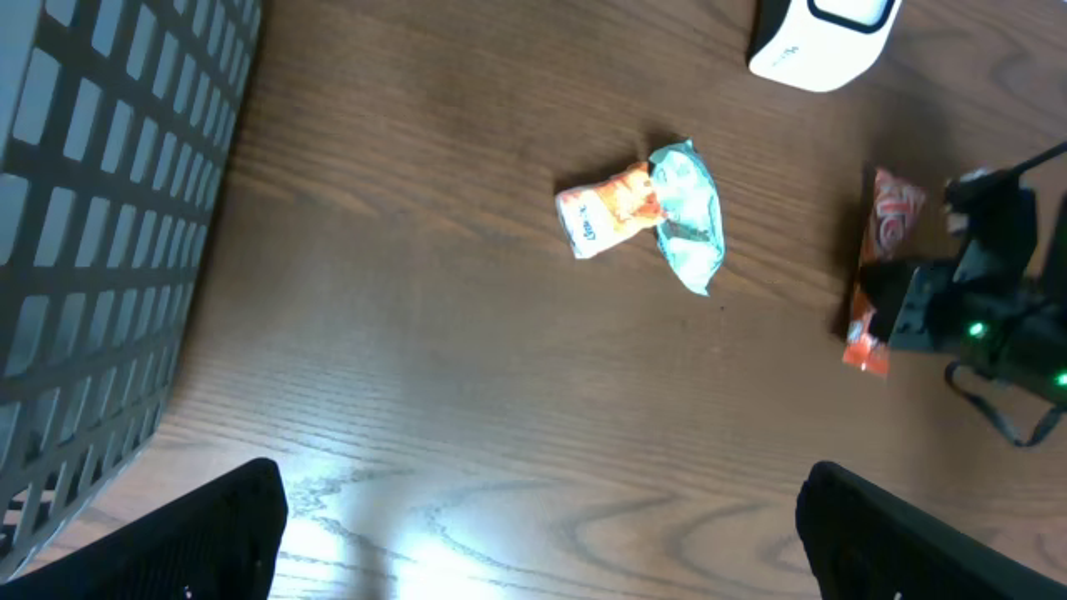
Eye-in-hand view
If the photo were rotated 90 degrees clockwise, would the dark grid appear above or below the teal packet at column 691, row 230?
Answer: Above
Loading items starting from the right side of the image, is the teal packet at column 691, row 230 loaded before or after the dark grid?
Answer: Before
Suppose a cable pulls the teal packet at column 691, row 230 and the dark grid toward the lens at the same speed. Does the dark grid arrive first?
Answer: Yes
